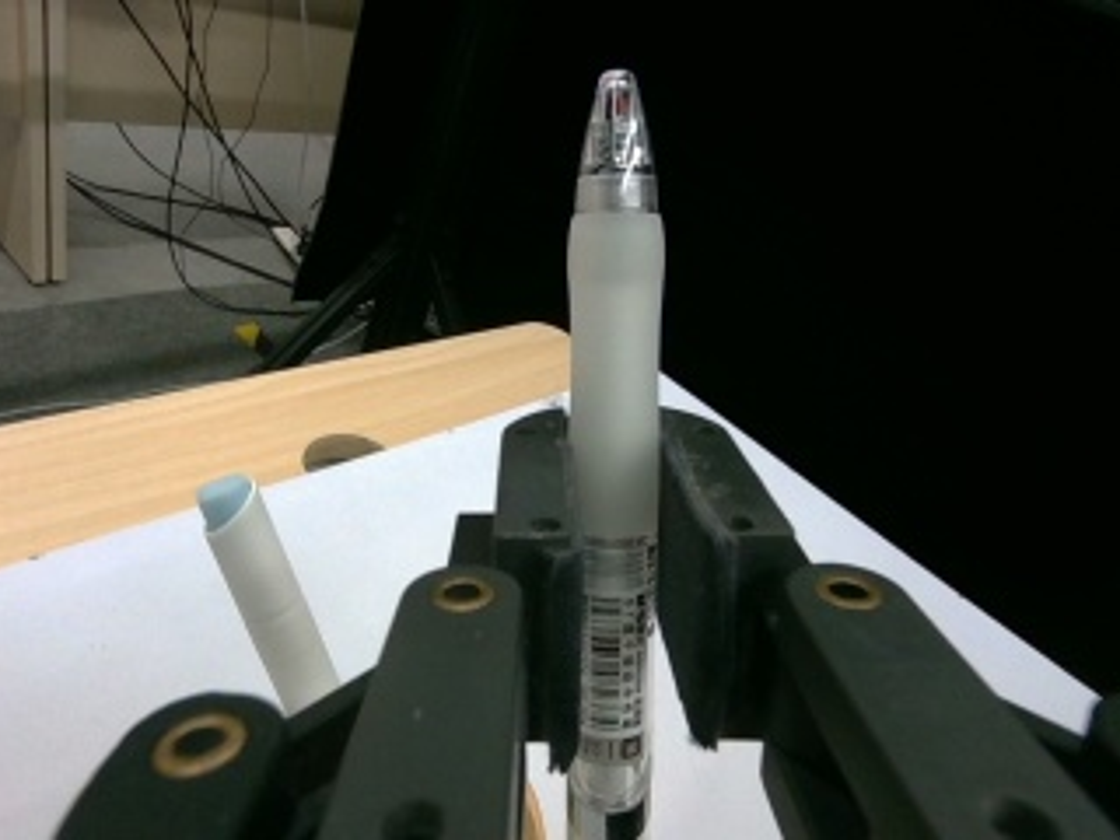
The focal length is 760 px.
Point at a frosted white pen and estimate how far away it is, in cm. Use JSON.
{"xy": [253, 565], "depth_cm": 14.8}
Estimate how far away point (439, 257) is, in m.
1.387
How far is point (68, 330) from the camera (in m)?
1.409
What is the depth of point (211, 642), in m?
0.267
